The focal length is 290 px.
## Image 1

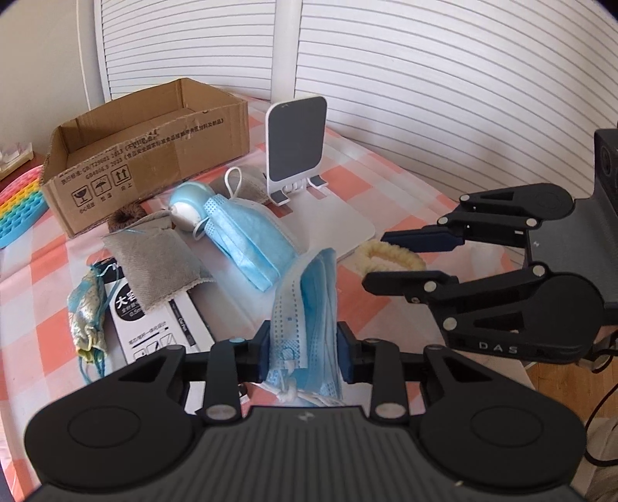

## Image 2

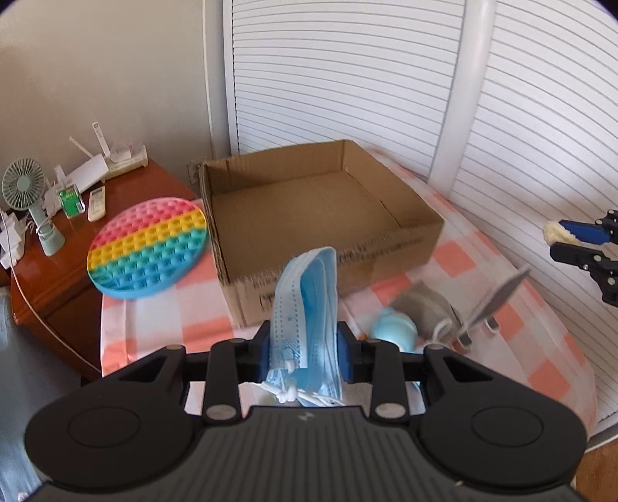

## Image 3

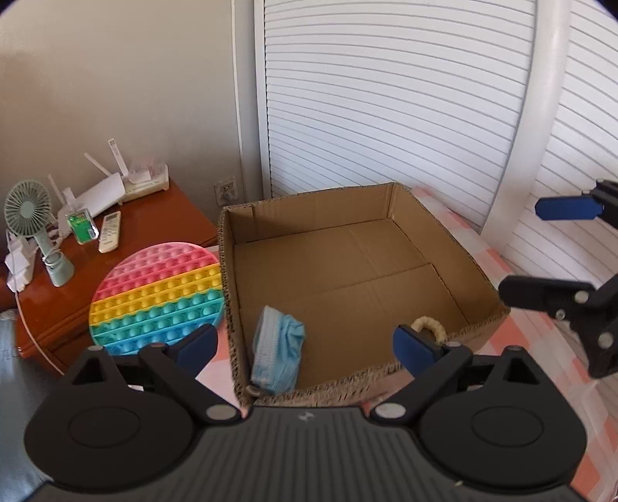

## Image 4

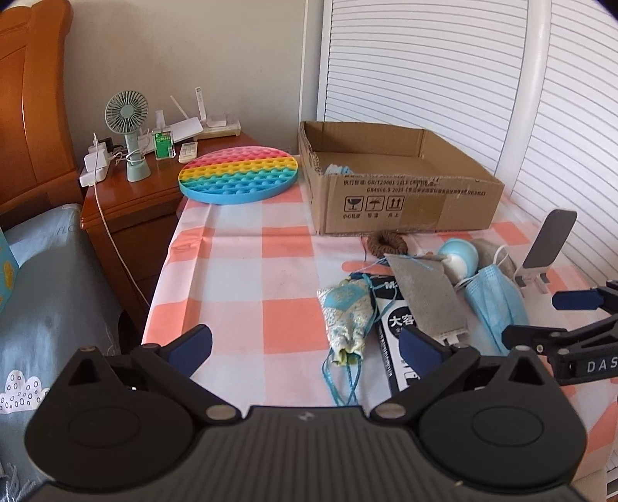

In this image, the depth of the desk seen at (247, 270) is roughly 28.4 centimeters.
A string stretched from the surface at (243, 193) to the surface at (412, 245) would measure 22.9 centimeters.
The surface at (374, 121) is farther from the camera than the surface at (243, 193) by 42.3 centimeters.
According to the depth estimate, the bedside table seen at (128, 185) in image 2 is 59.5 centimeters from the camera.
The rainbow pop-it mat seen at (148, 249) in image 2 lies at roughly 35.5 centimeters from the camera.
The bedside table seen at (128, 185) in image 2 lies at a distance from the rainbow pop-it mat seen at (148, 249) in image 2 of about 36.7 centimeters.
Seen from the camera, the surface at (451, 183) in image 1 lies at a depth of 47.7 centimeters.
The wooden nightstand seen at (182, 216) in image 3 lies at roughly 55.9 centimeters from the camera.
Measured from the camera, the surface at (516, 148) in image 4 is 42.6 centimeters away.
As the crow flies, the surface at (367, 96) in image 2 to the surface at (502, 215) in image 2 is 37.2 centimeters.
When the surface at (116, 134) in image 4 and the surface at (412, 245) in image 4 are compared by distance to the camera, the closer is the surface at (412, 245) in image 4.
